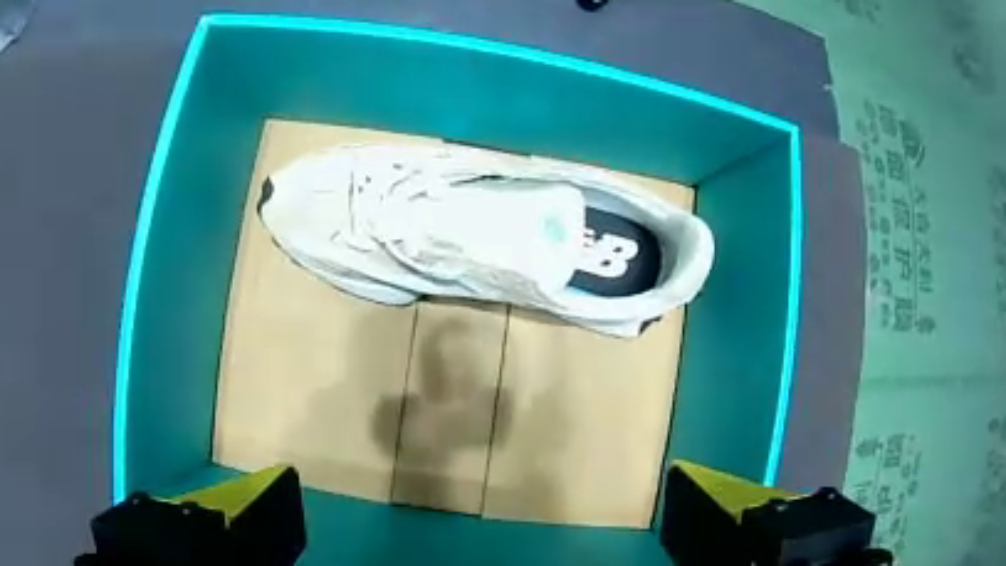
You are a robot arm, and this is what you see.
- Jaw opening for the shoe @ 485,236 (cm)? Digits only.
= 8.9
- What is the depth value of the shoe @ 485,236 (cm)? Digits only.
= 29.6
